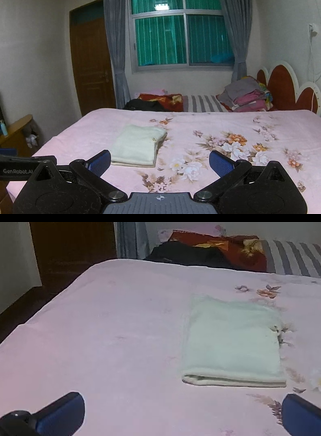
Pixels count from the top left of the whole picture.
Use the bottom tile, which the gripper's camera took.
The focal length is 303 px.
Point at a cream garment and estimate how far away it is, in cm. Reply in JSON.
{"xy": [234, 343], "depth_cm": 54.1}
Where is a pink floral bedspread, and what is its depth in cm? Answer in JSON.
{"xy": [118, 341], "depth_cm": 60.5}
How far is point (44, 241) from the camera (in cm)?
247.8
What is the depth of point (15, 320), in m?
2.275
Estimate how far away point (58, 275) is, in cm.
261.8
